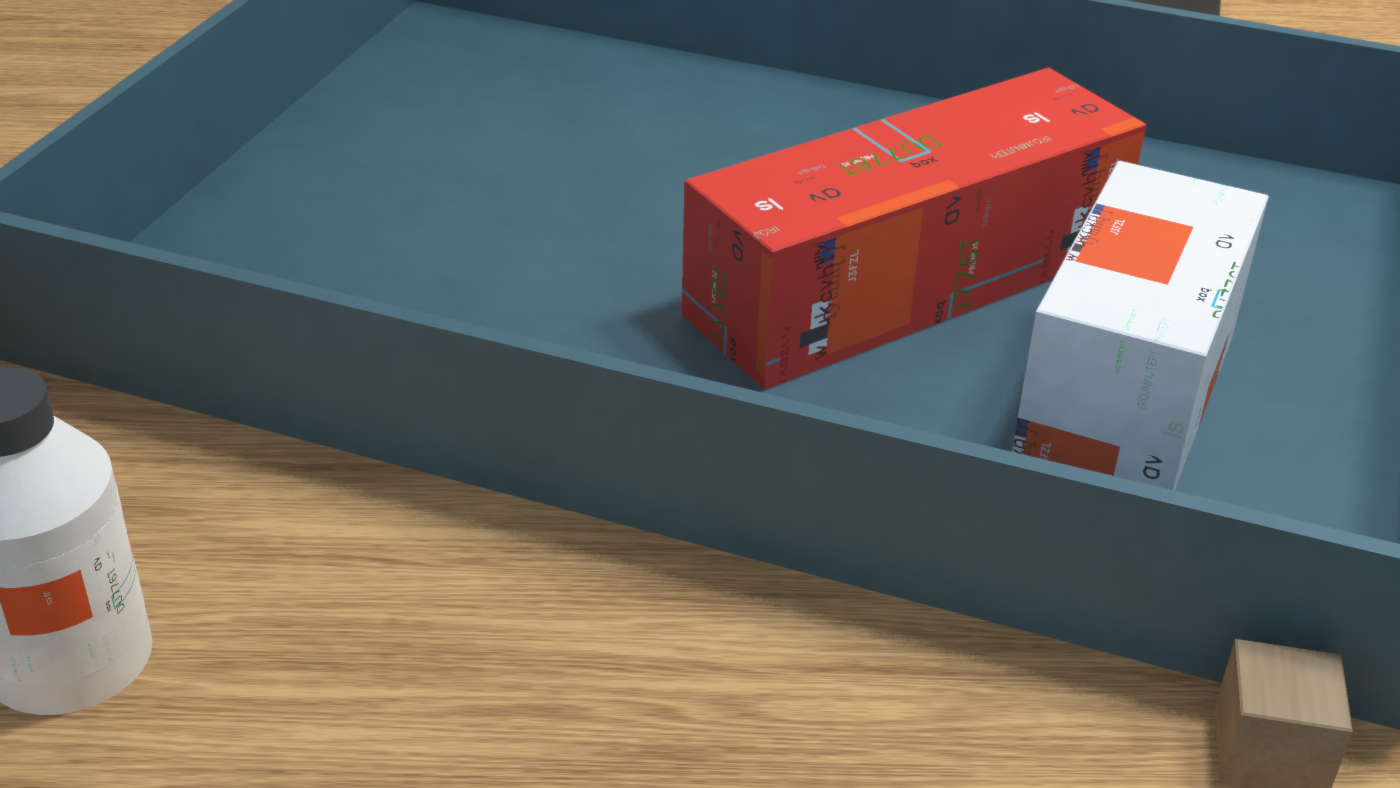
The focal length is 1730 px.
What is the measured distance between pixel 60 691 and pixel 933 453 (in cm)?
31.2

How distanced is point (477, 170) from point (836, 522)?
341 millimetres

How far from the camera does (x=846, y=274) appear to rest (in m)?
0.737

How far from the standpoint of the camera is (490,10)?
3.398ft

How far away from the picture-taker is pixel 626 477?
2.184 feet

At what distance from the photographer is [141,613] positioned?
1.997 ft

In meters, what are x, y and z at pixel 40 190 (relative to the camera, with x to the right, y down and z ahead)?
(-0.289, -0.089, 0.759)

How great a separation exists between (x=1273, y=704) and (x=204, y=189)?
570 millimetres

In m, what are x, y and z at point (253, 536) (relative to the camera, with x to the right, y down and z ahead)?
(-0.173, 0.055, 0.671)

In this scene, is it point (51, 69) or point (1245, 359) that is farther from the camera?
point (51, 69)

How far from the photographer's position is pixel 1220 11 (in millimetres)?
1074

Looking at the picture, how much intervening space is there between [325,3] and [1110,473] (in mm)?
515

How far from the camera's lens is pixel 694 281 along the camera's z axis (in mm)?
770

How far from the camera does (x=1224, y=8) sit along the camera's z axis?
1077mm

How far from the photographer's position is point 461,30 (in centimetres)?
102.0

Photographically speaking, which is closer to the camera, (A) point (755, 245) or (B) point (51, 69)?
(A) point (755, 245)

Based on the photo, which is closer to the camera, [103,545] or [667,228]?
[103,545]
